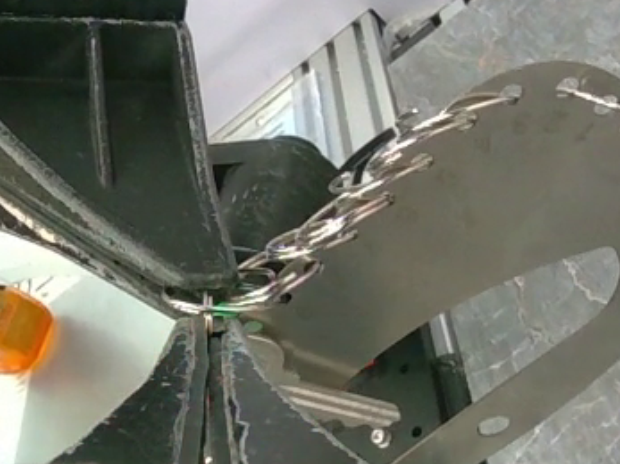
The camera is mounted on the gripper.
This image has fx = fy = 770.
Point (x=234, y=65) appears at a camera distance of 71 centimetres.
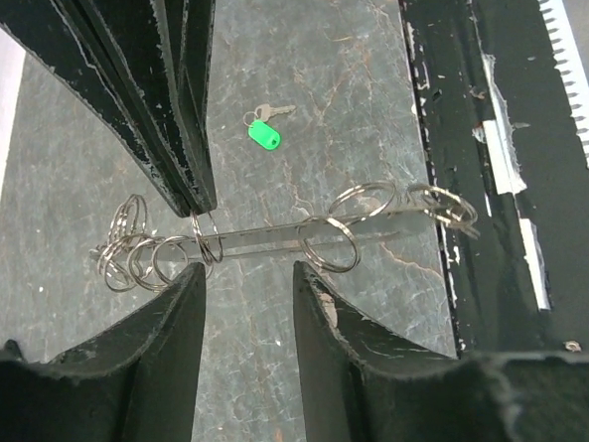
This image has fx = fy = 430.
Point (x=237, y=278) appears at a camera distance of 46 centimetres.
